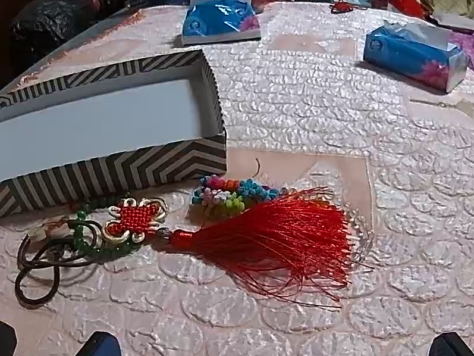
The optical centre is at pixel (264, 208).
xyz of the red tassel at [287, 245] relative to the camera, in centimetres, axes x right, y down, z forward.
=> (1.2, 0.8, 22.4)
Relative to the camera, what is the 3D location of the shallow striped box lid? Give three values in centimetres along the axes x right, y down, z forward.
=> (-6.8, -5.5, 26.7)
